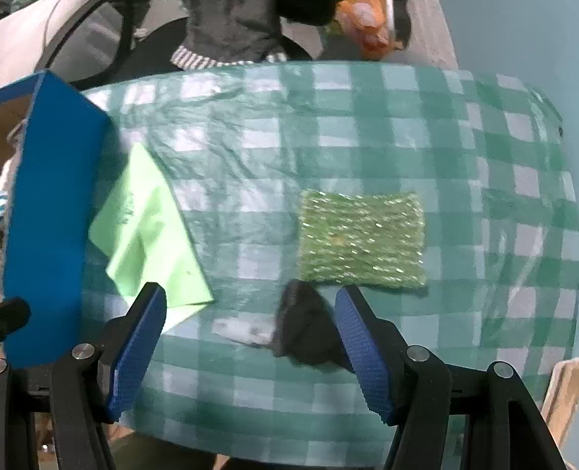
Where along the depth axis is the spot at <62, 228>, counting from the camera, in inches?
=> 9.7 inches.
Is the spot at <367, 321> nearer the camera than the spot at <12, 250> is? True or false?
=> True.
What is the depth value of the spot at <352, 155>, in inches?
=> 10.7 inches.
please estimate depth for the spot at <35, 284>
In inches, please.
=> 8.3 inches.
